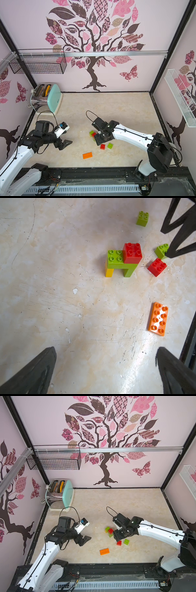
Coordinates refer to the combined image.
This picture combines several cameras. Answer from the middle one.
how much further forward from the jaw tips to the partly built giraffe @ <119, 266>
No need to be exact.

17 cm

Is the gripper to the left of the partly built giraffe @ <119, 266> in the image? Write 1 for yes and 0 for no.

1

